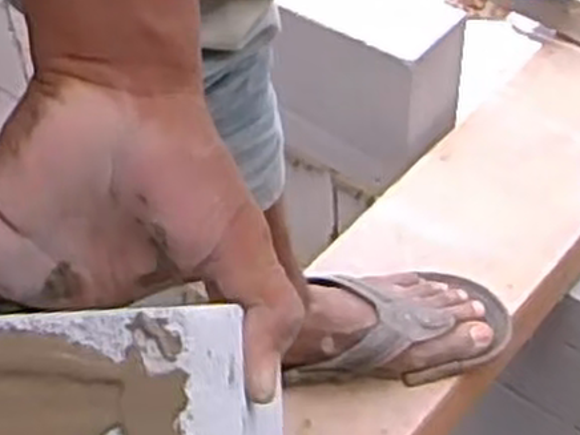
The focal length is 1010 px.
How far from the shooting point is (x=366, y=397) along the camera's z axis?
0.831 metres

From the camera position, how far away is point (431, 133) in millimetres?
1069

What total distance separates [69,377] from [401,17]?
776 mm

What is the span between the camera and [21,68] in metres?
1.501

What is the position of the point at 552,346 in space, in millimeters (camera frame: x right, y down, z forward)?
(274, 134, 1056)

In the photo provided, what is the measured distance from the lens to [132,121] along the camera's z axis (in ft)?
1.087

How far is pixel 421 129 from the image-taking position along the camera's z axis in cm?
103.8

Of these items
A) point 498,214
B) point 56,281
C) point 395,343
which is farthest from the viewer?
point 498,214

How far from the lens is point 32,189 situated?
13.04 inches

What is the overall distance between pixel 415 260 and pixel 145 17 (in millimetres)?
625

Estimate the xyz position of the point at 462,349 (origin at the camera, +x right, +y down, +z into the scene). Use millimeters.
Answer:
(141, 108, 830)

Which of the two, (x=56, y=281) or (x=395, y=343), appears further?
(x=395, y=343)

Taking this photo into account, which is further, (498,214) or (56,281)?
(498,214)

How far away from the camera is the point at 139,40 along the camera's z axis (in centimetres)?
33.4

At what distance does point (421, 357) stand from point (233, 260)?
50.7 centimetres

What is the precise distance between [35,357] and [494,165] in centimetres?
82.3

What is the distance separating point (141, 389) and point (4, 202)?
0.111 m

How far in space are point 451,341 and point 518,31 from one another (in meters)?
0.448

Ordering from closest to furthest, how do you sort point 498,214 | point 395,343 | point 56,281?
point 56,281
point 395,343
point 498,214

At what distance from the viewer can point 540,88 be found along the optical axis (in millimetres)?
1090

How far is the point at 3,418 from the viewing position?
0.253 meters

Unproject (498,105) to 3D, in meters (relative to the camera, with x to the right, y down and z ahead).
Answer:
(0.224, -0.120, 1.085)
